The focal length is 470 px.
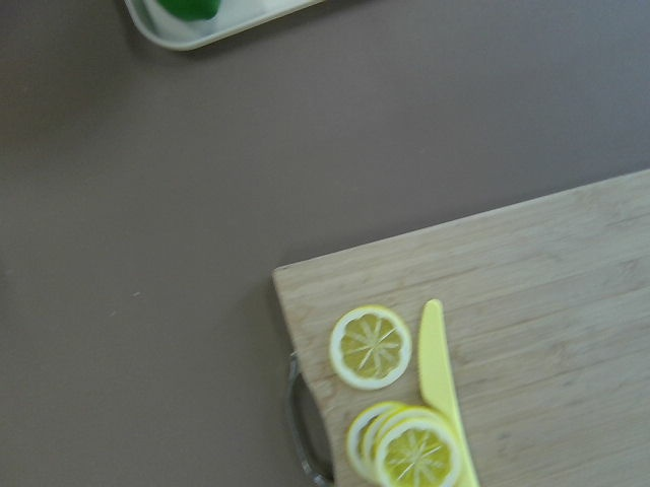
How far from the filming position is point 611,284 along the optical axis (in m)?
0.348

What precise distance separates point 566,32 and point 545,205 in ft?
0.472

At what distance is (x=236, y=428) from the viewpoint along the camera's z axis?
0.336 meters

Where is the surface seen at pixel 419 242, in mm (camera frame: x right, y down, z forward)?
(68, -2, 339)

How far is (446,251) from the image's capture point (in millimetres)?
340

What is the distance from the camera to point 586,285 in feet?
1.137

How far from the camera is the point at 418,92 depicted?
362 mm

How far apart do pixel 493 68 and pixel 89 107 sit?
1.003 feet

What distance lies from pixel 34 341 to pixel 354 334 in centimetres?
22.6

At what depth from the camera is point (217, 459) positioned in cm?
33.4

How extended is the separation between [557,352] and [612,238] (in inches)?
3.73

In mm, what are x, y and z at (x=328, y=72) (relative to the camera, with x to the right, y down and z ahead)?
(2, -132, 359)

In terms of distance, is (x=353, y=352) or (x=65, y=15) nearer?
(x=353, y=352)

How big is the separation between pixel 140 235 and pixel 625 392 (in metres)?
0.370

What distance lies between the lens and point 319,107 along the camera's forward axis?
0.357 metres

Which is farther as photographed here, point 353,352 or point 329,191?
point 329,191

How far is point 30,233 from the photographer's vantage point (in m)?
0.336

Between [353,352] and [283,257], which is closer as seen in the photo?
[353,352]

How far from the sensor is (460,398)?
1.091 feet

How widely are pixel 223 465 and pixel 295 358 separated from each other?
9.0 centimetres

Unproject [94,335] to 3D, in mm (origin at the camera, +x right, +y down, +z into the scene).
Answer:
(-163, 63, 335)
